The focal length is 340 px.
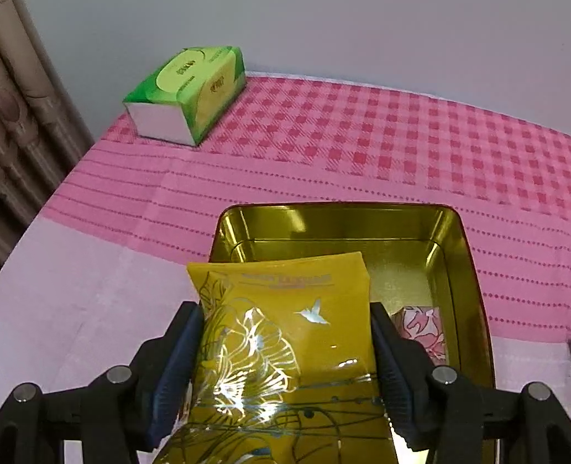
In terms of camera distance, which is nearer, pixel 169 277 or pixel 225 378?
pixel 225 378

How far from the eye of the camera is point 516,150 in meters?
0.323

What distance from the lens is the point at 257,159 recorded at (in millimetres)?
344

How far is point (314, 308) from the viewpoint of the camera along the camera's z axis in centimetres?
10.2

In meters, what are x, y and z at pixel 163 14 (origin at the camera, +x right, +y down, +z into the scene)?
(-0.183, -0.326, 0.410)

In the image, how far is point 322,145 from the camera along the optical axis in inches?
13.69

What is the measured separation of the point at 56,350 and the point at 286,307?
0.257 metres

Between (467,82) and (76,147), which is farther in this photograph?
(76,147)

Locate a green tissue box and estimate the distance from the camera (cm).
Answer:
(190, 93), 33.1 cm

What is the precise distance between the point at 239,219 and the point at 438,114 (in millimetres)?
282

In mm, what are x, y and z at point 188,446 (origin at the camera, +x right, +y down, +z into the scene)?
(-25, 56, 73)

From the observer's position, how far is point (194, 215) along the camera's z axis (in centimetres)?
31.0

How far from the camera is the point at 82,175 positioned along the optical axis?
14.34 inches

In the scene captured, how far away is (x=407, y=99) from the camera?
0.386m

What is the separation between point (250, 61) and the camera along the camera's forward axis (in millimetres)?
442

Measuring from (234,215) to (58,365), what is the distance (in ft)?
0.672

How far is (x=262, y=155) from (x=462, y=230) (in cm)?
21.4
